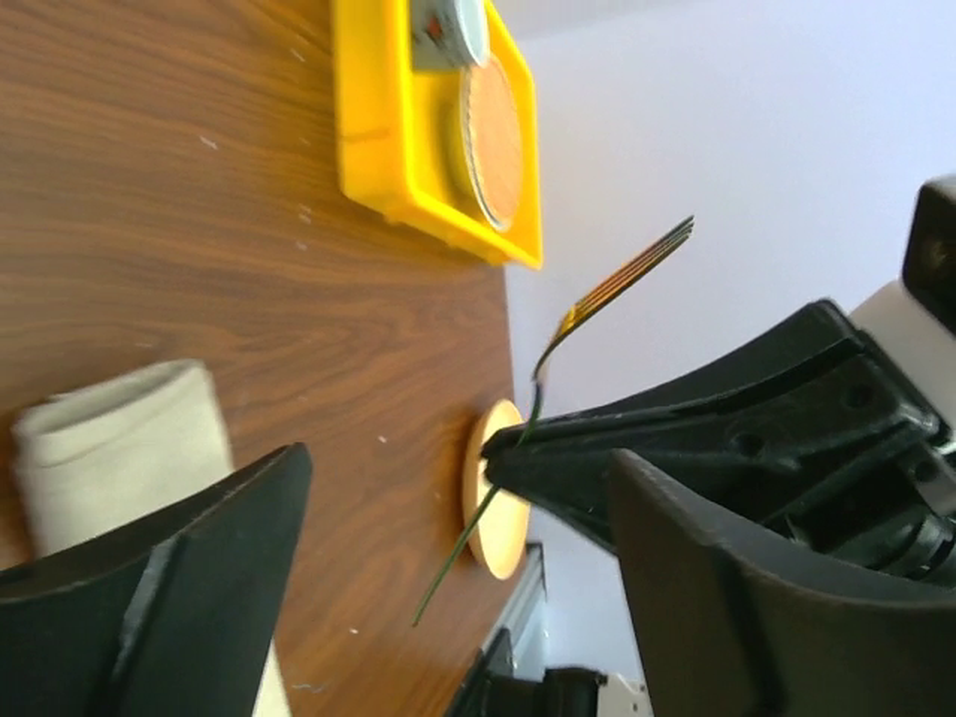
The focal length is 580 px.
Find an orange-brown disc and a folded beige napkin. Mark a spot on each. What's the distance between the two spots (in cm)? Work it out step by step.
Orange-brown disc: at (493, 142), depth ≈ 63.0 cm
Folded beige napkin: at (129, 448), depth ≈ 21.6 cm
Difference in the image plane ≈ 30.6 cm
Depth difference = 63.0 - 21.6 = 41.4 cm
Distance = √(difference in the image plane² + depth difference²) = √(30.6² + 41.4²) = 51.5 cm
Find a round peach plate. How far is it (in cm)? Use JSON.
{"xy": [501, 535], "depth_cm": 69.0}
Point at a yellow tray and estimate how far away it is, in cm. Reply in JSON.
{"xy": [368, 135], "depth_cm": 40.0}
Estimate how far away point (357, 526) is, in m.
0.424
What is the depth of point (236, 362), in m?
0.315
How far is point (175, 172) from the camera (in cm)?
28.1
